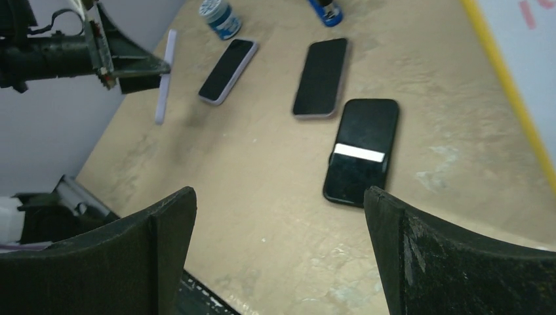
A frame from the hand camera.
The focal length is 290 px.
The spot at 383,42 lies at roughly 42.9 centimeters from the camera.
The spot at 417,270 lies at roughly 9.2 centimeters from the camera.
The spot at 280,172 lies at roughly 42.6 centimeters from the camera.
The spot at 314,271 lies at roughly 34.9 centimeters from the camera.
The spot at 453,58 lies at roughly 36.8 centimeters from the camera.
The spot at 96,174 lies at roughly 66.7 centimeters from the camera.
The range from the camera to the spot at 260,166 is 44.9 centimeters.
